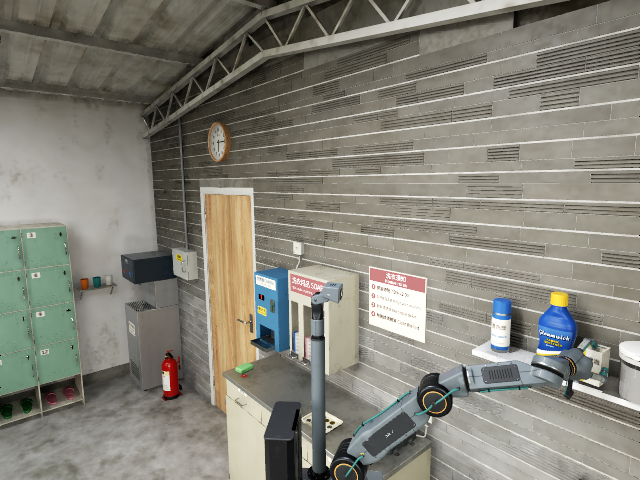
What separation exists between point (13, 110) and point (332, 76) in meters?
3.171

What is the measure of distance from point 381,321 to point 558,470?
912 mm

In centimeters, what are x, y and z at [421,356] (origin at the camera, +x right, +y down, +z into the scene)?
(47.6, 54.7, 189.3)

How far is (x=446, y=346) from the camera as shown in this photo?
5.850ft

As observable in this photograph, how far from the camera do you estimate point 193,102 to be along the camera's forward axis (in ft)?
10.777

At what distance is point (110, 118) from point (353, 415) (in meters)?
3.745

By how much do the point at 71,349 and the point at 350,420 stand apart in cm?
296.9

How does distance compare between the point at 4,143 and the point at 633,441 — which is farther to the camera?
the point at 4,143

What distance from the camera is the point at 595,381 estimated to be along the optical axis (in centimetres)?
122.8

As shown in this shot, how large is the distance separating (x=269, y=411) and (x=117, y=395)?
259.7cm

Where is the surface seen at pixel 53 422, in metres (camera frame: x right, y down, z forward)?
(-2.362, 1.617, 3.574)

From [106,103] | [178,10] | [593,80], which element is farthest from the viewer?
[106,103]

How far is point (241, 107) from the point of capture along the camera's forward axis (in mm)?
2886

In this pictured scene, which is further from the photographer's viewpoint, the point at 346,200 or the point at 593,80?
the point at 346,200

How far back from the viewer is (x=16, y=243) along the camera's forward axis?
338.2 centimetres

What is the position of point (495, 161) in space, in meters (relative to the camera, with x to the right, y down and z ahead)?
(0.668, -0.299, 1.534)

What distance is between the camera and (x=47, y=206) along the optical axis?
3.843m

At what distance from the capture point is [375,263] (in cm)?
205.4

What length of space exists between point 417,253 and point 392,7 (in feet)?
3.670

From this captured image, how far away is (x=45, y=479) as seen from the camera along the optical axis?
2886 millimetres

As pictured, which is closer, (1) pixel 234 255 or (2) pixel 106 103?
(1) pixel 234 255

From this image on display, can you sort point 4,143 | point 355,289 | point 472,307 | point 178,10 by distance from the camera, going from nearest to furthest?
point 472,307 < point 355,289 < point 178,10 < point 4,143

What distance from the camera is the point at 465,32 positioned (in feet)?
5.164
